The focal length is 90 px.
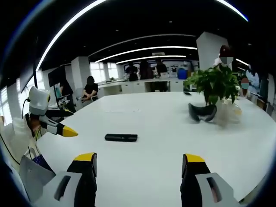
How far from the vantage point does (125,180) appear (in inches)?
8.03

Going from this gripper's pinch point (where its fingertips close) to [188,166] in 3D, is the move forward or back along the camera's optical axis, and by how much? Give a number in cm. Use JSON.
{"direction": "back", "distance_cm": 5.7}

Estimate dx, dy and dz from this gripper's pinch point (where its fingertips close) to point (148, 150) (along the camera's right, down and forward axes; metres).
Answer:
(0.024, 0.089, 0.181)

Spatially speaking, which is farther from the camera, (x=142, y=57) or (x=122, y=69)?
(x=122, y=69)

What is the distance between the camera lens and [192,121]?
0.428 m

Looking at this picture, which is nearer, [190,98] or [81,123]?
[81,123]

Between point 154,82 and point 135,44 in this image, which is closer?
point 154,82

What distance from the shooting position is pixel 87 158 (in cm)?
8.0

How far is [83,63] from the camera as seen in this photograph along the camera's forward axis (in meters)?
3.092

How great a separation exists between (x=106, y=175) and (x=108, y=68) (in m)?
5.320

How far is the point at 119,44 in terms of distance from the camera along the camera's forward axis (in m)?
3.090

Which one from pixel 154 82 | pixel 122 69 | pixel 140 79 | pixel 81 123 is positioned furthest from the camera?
pixel 122 69

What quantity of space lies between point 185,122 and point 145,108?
1.009ft

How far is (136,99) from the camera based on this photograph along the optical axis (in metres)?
0.920

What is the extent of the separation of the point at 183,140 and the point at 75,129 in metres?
0.626

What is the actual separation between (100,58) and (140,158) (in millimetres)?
5066

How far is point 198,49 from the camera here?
2.075 m

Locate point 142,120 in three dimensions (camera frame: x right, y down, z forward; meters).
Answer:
(0.021, 0.054, 0.519)

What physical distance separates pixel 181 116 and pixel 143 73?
2.986 meters

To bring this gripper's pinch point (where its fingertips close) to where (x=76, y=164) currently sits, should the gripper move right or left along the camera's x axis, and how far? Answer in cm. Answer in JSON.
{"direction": "left", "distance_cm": 7.6}

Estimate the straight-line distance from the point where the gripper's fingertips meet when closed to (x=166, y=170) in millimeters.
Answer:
167

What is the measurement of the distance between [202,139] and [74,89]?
15.030ft

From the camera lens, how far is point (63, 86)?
1743 millimetres

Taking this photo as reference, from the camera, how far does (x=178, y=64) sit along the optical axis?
4.058 metres

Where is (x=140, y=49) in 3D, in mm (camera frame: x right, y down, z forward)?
(73, -2968, 3695)

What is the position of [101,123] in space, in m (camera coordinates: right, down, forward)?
(-0.233, 0.083, 0.533)

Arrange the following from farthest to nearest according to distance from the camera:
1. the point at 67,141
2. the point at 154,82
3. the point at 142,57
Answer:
the point at 142,57
the point at 154,82
the point at 67,141
